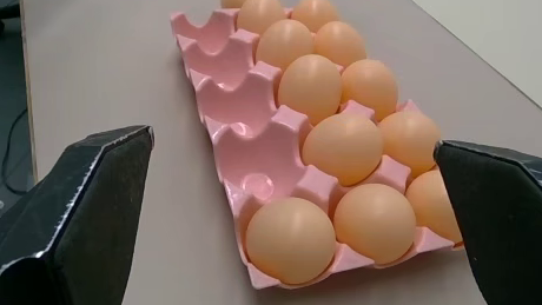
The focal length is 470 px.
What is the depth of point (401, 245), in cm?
20.9
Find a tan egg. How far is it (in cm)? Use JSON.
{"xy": [290, 241], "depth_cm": 19.6}
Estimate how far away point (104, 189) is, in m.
0.071
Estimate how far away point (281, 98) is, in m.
0.280
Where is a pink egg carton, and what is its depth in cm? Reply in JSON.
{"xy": [256, 136], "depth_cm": 26.0}
